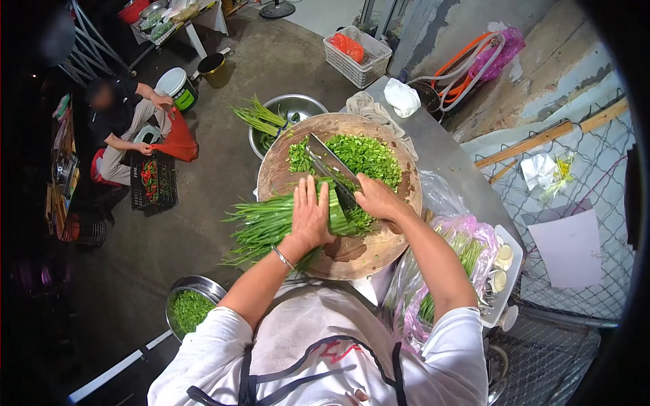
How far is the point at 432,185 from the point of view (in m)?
0.64

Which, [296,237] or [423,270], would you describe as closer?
[423,270]

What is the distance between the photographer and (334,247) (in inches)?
21.27

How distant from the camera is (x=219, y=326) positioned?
0.760ft

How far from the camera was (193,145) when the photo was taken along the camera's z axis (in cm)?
133.2

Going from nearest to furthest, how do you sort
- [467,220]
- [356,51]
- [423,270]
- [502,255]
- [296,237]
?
[423,270]
[296,237]
[467,220]
[502,255]
[356,51]

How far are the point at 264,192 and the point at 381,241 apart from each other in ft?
1.12

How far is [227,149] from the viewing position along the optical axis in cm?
142.9

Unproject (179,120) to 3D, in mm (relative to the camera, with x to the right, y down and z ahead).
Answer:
(-1006, -547, 1153)

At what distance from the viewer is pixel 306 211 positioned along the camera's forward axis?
1.560 ft

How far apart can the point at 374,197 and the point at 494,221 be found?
2.393ft

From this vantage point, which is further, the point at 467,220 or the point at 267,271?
the point at 467,220

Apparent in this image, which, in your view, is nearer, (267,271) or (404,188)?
(267,271)

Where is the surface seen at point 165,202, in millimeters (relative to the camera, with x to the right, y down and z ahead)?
(-1131, 33, 1212)

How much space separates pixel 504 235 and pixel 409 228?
0.57 metres

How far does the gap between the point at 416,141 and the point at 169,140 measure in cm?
150.0

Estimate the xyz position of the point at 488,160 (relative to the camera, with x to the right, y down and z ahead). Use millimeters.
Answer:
(776, -177, 731)

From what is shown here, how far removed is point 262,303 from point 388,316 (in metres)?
0.41

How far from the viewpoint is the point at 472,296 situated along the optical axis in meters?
0.25

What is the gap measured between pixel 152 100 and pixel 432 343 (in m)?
1.66

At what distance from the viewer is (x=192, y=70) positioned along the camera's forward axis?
56.32 inches

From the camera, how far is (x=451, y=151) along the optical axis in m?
0.72

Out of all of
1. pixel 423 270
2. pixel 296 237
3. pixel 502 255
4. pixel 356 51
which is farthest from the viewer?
pixel 356 51
